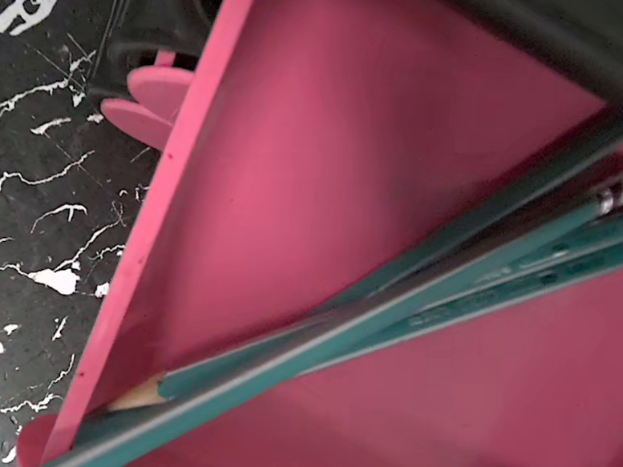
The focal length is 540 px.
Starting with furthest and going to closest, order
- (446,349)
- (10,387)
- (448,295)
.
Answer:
(10,387) → (446,349) → (448,295)

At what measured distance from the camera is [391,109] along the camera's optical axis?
14.9 cm

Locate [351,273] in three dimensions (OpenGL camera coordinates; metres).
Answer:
(0.009, -0.010, -0.153)

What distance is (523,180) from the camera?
16.5 centimetres

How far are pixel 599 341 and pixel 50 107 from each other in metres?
0.21

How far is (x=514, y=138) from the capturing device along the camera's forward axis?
0.17 meters

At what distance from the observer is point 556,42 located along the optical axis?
103 millimetres

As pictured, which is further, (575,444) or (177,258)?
(575,444)

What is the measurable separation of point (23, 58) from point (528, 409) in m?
0.22

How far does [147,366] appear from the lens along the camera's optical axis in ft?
0.42

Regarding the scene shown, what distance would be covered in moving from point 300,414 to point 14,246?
0.488ft

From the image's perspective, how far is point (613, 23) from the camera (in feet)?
0.34

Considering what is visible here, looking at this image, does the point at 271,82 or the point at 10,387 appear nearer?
the point at 271,82

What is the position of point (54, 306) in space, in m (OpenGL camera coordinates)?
(-0.117, -0.031, -0.228)

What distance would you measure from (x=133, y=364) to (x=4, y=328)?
13.2 centimetres

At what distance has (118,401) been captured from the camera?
11.7 centimetres

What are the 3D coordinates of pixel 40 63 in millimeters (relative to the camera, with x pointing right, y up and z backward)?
(-118, 72, -222)

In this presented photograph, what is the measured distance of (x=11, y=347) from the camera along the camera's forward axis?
0.22 metres

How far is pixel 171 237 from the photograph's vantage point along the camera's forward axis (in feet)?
0.41

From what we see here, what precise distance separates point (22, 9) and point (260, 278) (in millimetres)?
170

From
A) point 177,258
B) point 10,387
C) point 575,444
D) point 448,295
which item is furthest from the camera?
point 10,387

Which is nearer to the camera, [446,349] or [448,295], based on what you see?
[448,295]
